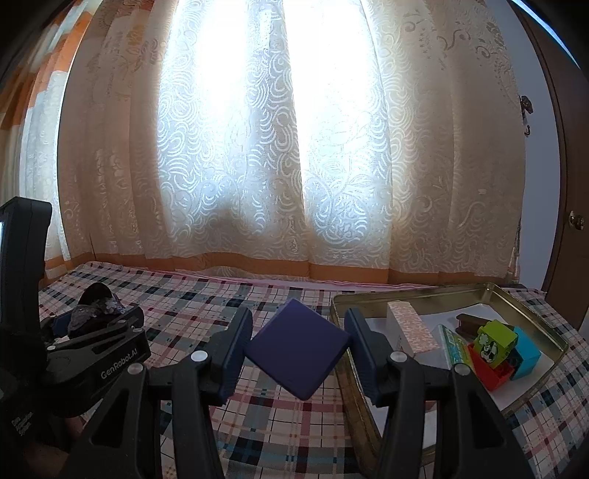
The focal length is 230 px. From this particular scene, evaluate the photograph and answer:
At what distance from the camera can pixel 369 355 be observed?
77 millimetres

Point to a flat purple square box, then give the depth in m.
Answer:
[298,348], 0.093 m

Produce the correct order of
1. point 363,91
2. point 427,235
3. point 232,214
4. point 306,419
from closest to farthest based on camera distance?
1. point 306,419
2. point 363,91
3. point 427,235
4. point 232,214

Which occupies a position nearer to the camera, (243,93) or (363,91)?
(363,91)

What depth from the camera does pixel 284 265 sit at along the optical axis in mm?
400

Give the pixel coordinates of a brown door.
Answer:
(567, 184)

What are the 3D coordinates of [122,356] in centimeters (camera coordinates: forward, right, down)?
(8.9, -9.9, 5.8)

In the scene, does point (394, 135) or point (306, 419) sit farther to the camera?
point (394, 135)

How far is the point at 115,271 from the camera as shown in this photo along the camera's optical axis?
410mm

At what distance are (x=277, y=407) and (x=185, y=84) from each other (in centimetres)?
49.7

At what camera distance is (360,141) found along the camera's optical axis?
0.298m

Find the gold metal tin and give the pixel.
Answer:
(522, 313)

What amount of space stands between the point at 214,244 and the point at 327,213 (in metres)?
0.229

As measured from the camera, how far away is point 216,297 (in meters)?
0.341

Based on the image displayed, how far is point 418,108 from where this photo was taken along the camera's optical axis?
27.6cm

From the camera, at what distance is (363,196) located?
0.331m

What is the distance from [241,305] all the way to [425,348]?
257 mm

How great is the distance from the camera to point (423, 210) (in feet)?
1.095

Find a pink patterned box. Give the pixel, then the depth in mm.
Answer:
[412,327], 174 mm

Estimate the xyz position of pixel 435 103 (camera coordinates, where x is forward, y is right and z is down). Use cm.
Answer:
(25.7, 22.7, -24.6)

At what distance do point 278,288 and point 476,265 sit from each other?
40.0 centimetres
